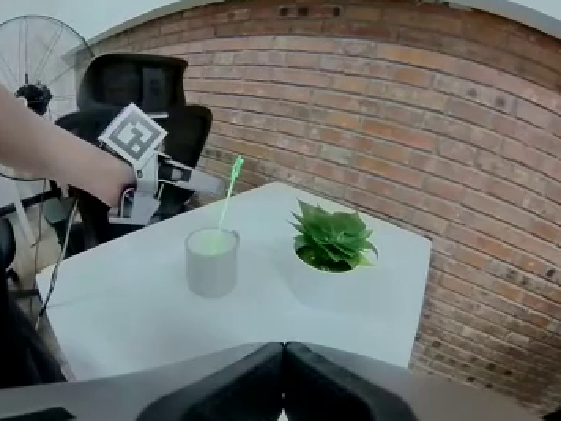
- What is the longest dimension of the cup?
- 11.6 cm
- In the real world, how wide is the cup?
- 8.0 cm
